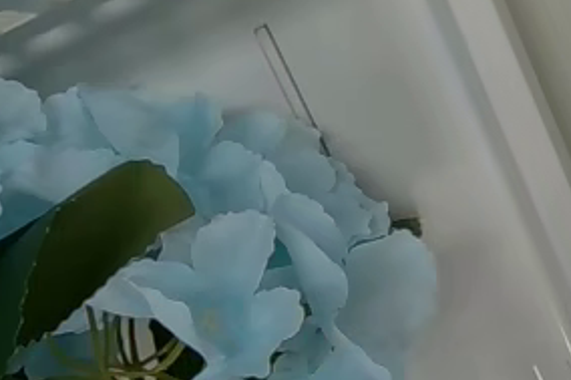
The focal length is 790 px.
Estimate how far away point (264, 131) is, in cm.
24.4
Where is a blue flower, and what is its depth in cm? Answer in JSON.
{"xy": [222, 304], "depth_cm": 18.3}
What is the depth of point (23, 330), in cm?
17.2
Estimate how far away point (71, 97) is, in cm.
21.3
